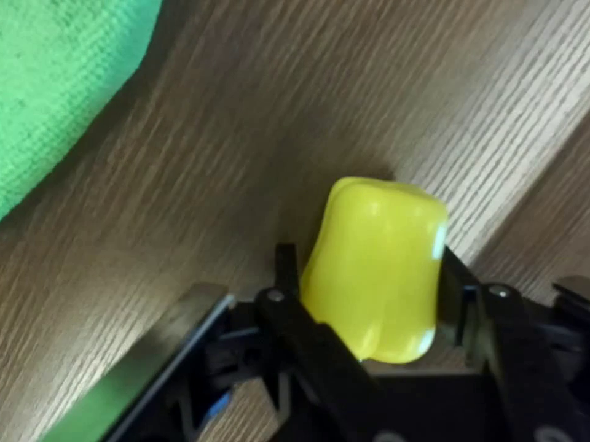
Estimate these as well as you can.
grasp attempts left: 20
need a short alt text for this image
A black gripper around a shiny yellow pepper-shaped object on a wood-grain surface.

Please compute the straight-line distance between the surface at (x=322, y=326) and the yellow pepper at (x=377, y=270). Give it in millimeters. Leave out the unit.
48

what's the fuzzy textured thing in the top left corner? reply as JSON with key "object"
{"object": "green cloth"}

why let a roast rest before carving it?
Resting helps the meat hold on to its juices when it's cut.

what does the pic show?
A close view of a black gripper with a glossy yellow pepper-like item between its jaws, over a brown wood-grain surface with a green cloth in the corner.

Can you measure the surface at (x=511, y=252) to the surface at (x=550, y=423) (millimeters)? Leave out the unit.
131

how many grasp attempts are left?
20 attempts

